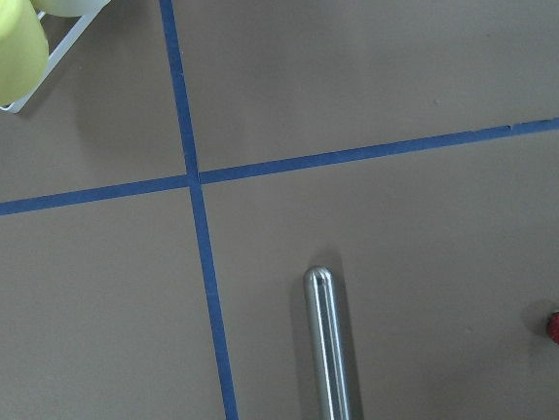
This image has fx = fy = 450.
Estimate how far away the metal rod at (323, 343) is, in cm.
35.4
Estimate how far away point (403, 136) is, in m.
0.372
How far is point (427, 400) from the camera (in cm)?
37.6
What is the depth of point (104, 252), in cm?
35.7
